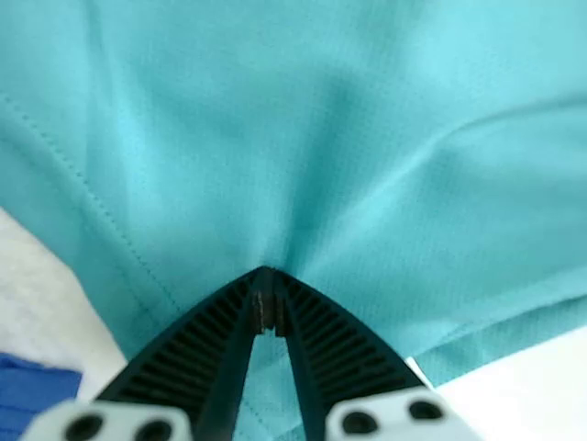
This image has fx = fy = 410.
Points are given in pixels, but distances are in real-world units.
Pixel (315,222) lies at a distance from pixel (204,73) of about 50mm.
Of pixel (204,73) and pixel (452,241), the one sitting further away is pixel (452,241).
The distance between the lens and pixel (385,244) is 126mm.
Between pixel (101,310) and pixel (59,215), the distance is 31mm.
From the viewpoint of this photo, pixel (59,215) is 111mm away.
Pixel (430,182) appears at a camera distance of 121mm.
